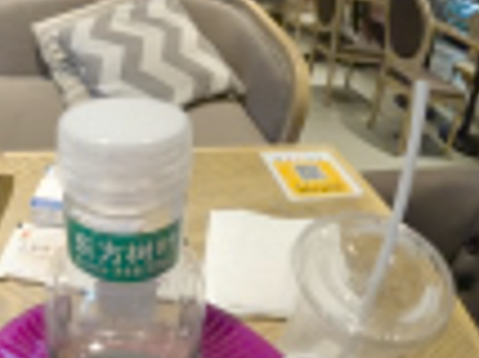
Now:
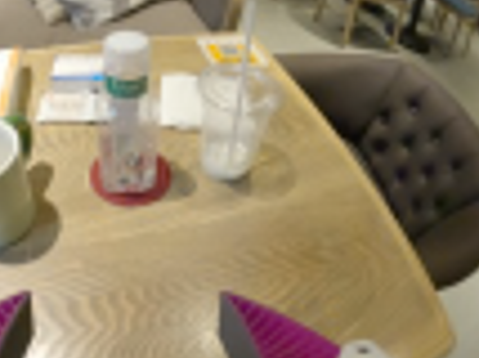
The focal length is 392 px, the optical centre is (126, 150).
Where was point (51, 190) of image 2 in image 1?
out of view
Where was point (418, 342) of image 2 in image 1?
out of view
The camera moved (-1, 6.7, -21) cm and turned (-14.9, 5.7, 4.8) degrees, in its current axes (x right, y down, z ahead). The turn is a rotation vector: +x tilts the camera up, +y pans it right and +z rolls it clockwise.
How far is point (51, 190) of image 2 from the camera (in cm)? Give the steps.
Same point in image 1: out of view, so can't triangulate
Depth ≈ 41.8 cm
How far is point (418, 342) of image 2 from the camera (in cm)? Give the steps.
Same point in image 1: out of view, so can't triangulate
Depth ≈ 26.4 cm
